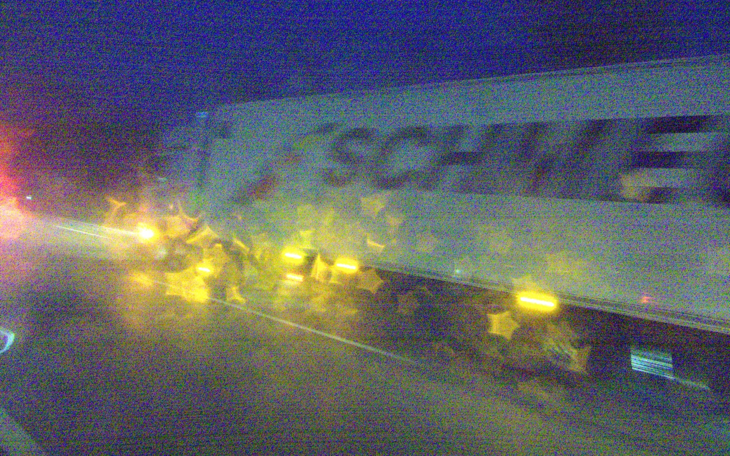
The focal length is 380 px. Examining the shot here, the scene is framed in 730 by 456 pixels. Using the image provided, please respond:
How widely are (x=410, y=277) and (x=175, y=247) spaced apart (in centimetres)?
650

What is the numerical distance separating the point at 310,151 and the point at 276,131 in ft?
3.52

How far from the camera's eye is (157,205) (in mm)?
9681

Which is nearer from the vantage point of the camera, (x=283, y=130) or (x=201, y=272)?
(x=283, y=130)

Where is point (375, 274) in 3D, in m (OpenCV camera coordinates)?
(0.15, 0.58, 6.18)

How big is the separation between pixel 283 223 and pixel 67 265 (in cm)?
542

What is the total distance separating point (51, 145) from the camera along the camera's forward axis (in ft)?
199

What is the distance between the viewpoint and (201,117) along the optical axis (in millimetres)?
8919

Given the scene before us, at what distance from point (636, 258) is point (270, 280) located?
19.2 ft

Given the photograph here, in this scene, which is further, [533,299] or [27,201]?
[27,201]

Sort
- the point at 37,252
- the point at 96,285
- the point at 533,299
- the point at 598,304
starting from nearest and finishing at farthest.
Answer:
the point at 598,304 < the point at 533,299 < the point at 96,285 < the point at 37,252

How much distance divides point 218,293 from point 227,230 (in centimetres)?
132

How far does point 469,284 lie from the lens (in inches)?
214

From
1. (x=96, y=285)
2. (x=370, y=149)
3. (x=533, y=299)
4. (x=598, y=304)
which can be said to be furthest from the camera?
(x=96, y=285)

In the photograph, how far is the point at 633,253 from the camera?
14.7ft

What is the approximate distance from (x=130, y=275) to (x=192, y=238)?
149 cm

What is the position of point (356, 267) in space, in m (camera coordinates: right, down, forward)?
(-0.17, 0.48, 6.41)

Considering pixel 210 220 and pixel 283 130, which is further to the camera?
pixel 210 220

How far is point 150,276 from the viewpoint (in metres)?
8.44

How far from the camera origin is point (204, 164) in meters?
8.90

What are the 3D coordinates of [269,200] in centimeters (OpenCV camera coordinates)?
(-198, -74, 763)

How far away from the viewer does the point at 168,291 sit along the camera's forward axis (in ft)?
23.9

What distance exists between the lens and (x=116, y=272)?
8584mm
